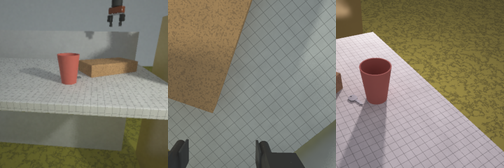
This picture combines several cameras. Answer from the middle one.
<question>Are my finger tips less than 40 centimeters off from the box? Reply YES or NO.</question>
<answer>YES</answer>
